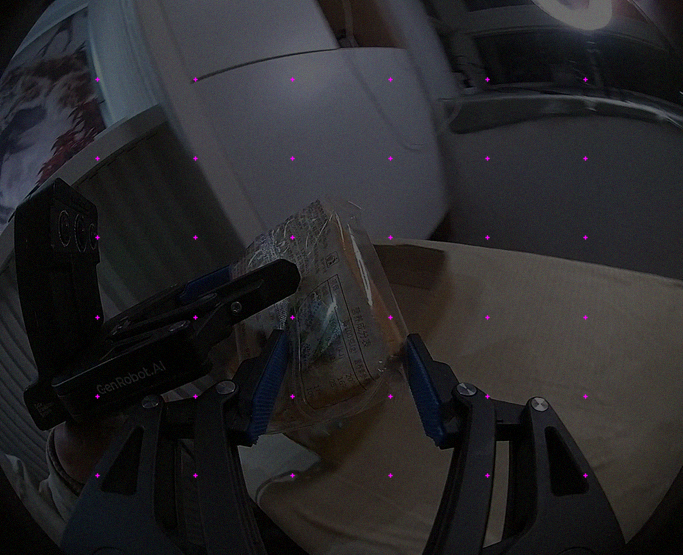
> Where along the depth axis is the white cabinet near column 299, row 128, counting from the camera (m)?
Somewhere near 0.364 metres.
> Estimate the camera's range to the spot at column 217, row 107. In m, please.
That's 0.268 metres.
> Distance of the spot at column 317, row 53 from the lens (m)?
It's 0.353 metres away.
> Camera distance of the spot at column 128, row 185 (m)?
Estimated at 0.294 metres.
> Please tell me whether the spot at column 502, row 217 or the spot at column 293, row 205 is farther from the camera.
My answer is the spot at column 502, row 217.
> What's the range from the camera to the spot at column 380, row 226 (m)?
0.539 metres, roughly.
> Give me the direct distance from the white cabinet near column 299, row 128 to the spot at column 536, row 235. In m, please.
That's roughly 0.715 metres.
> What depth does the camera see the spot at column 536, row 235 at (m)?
Roughly 0.634 metres.
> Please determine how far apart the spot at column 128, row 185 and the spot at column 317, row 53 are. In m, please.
Best guess: 0.394 metres.
